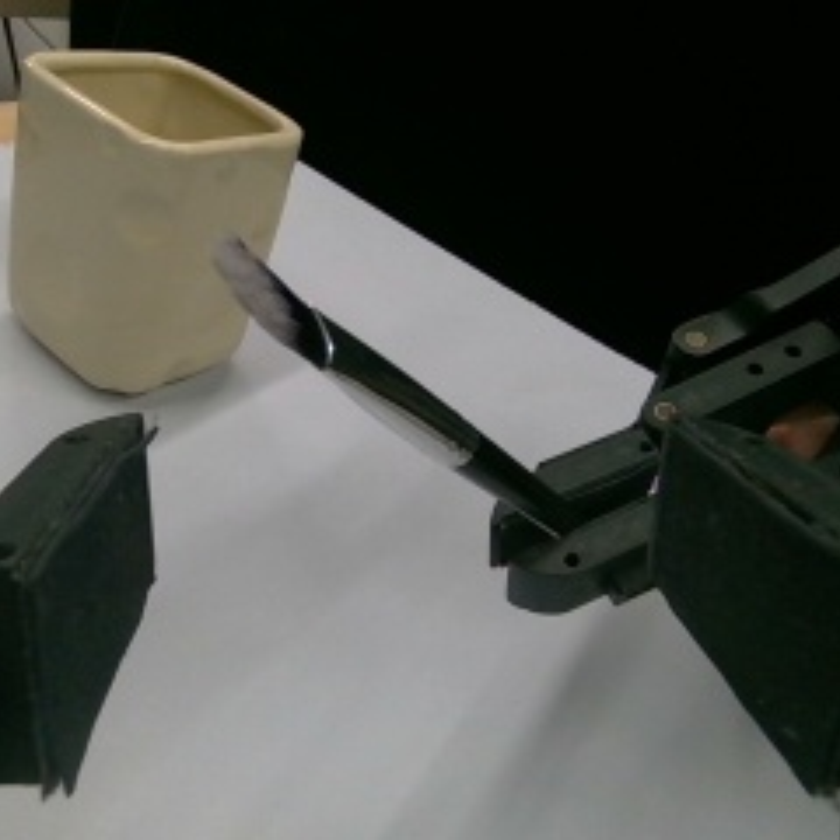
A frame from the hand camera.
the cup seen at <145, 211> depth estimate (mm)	245
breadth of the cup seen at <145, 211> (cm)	9.6
